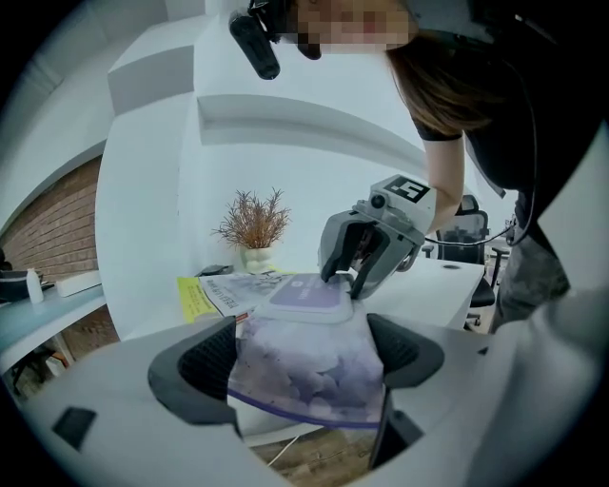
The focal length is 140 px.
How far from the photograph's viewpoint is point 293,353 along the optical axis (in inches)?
2.61

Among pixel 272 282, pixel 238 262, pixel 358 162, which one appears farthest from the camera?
pixel 358 162

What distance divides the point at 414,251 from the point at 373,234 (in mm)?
60

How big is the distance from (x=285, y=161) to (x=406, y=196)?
0.629 m

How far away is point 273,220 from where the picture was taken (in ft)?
1.485

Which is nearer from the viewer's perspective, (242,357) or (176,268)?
(242,357)

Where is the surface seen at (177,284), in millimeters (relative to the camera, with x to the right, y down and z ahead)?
(-263, 86, 236)

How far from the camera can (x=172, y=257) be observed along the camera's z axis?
34.9 centimetres

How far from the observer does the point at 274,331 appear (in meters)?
0.080

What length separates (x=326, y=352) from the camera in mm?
65

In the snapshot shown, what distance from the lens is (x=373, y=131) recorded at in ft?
2.268

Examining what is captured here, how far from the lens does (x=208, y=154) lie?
513 mm

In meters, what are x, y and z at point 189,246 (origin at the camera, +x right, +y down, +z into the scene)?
(-0.388, 0.010, 0.415)

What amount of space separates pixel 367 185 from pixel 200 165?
35.67 inches

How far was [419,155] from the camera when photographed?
0.896 m

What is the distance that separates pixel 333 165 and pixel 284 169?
0.284m

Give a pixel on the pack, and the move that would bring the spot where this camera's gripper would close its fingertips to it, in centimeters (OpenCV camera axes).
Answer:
[309, 357], offset (-0.5, 0.6, -4.6)

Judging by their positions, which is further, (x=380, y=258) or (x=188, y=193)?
(x=188, y=193)
